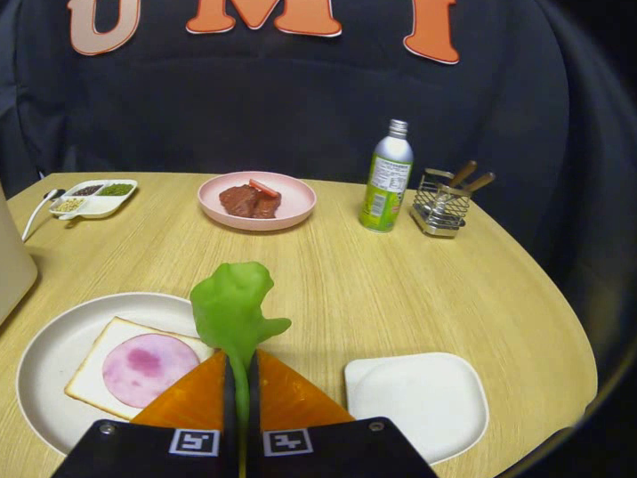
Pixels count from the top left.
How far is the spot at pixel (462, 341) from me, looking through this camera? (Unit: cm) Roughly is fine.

~29 cm

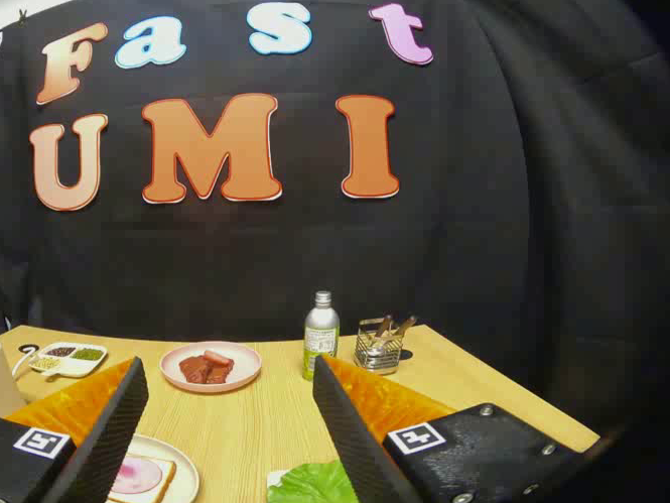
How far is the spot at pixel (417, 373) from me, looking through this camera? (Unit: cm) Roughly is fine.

~61 cm

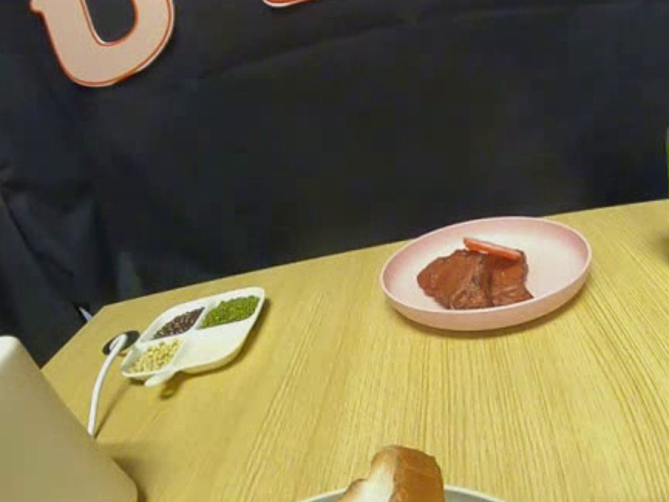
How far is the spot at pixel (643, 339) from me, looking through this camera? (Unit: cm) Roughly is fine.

~34 cm

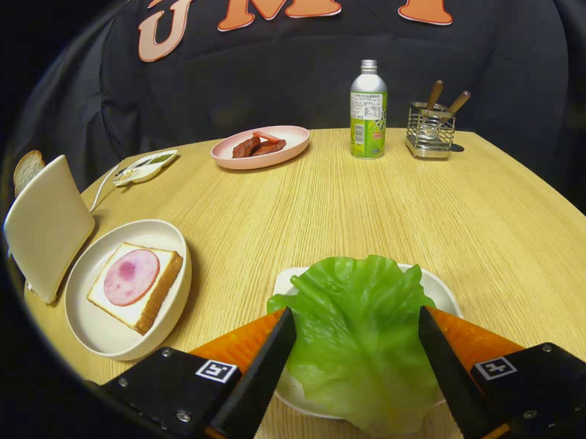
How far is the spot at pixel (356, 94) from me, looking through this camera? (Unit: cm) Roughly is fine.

~35 cm

